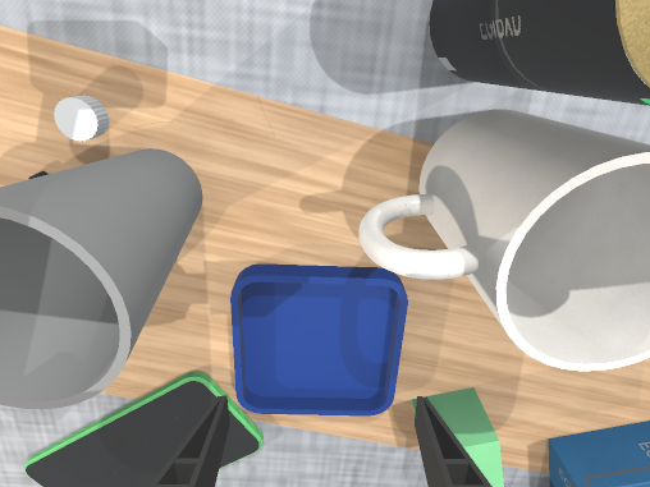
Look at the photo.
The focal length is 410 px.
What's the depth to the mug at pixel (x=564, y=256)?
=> Looks like 187 millimetres.
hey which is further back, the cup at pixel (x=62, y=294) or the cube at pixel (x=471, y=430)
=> The cube is further away.
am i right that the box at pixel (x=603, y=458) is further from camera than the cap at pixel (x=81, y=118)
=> Yes
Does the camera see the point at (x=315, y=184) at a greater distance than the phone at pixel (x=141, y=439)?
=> No
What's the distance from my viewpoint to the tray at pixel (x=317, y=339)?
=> It's 251 millimetres away.
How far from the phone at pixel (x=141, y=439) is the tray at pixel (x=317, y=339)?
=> My estimate is 141 millimetres.
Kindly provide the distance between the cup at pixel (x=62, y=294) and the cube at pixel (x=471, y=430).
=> 226 millimetres
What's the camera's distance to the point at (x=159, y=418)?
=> Around 268 millimetres.
